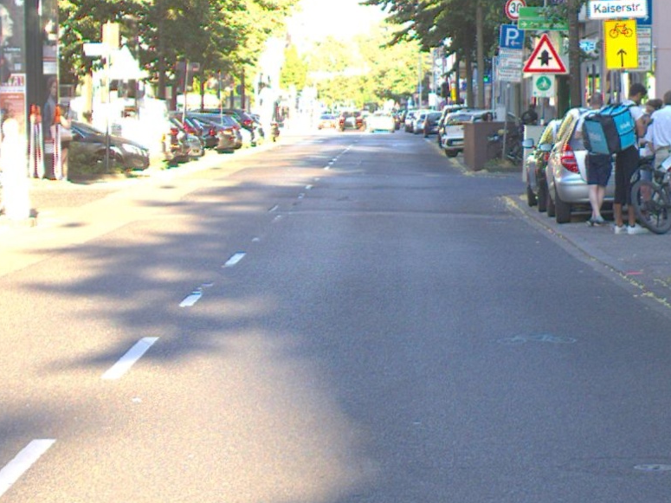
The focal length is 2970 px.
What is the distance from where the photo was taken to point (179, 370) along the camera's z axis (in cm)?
1687

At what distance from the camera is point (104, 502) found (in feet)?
37.4

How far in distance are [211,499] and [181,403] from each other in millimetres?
3695

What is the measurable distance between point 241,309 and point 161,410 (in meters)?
7.31

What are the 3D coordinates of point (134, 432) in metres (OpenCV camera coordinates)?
(-0.93, 0.83, 13.84)

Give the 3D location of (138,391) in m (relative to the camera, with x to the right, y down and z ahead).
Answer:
(-1.03, 0.73, 15.73)

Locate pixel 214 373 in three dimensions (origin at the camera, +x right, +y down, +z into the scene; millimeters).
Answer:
(-678, 680, 16680)

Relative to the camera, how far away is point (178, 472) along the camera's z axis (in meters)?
12.3

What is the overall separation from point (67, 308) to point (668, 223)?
15.2 m

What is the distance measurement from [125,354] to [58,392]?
229cm

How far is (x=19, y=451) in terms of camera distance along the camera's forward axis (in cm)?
1287

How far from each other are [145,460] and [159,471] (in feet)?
1.10

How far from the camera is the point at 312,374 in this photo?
16.5 metres

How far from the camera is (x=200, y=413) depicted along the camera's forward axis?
48.6ft

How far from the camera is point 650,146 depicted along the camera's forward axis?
3598 cm

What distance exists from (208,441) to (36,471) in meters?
1.26

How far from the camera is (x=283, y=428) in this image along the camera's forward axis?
13914mm

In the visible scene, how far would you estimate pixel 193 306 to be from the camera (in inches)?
881
